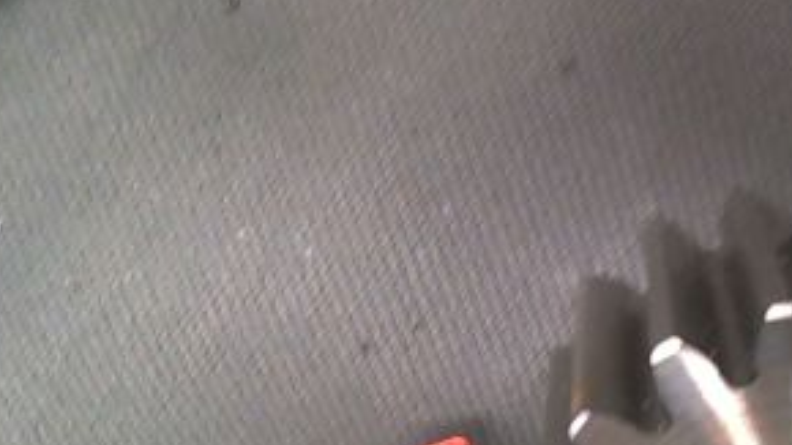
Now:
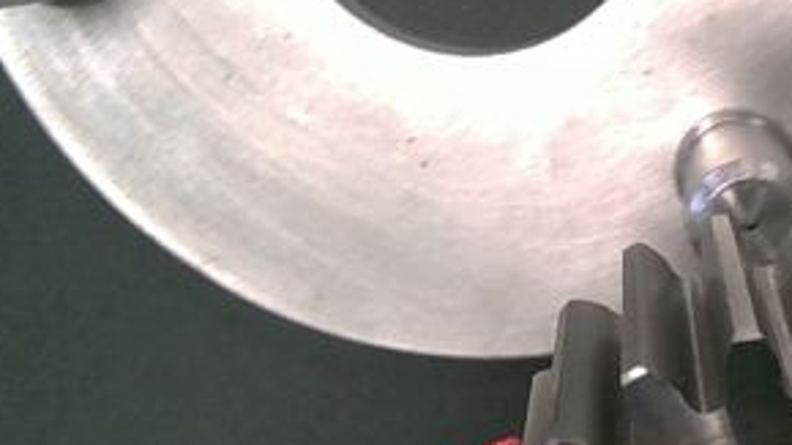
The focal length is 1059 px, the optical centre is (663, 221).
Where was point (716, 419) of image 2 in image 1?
moved
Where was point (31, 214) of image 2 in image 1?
out of view
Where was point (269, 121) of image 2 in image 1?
out of view
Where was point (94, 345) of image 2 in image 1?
out of view
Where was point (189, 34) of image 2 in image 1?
out of view
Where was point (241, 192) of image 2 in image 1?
out of view
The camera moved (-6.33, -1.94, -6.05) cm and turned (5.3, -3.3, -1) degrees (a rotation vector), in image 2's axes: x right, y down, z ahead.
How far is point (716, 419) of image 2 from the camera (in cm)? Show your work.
Match in image 1: it moved, so can't triangulate
Depth by eye ≈ 7.7 cm
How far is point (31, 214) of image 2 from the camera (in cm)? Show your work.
Match in image 1: out of view, so can't triangulate
Depth by eye ≈ 14.8 cm
